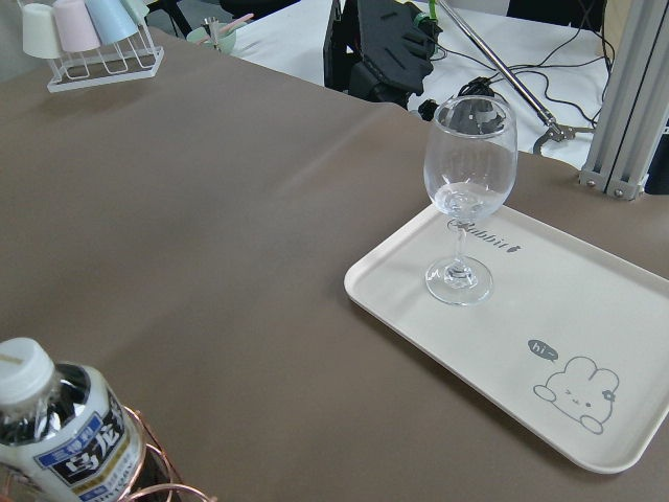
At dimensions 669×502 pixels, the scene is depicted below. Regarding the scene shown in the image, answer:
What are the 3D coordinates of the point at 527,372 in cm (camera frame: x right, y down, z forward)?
(17.2, 11.1, 43.4)

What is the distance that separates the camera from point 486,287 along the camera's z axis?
50.6 centimetres

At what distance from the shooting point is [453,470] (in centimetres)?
38.4

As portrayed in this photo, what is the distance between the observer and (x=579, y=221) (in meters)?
0.559

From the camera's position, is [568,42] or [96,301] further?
[568,42]

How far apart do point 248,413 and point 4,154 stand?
28.29 inches

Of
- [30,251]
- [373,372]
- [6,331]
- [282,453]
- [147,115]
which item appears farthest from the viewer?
[147,115]

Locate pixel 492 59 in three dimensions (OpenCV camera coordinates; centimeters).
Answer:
(33.1, -40.1, 101.8)

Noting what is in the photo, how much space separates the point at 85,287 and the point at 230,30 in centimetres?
94.7

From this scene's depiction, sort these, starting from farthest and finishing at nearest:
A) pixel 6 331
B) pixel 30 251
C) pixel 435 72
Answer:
pixel 435 72
pixel 30 251
pixel 6 331

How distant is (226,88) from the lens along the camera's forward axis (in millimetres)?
931

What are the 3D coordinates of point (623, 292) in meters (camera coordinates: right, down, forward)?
(0.288, 0.043, 0.482)

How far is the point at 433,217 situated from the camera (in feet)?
1.952

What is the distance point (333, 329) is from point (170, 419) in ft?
0.572

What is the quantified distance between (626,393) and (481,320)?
135mm

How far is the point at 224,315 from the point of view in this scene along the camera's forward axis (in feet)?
1.724

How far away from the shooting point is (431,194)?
41.8 cm

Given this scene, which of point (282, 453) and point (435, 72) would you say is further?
point (435, 72)

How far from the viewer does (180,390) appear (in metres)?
0.465

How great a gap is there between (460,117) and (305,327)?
253 mm

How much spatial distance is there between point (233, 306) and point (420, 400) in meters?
0.226

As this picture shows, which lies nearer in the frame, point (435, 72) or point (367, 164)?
point (367, 164)

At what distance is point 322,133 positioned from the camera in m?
0.770
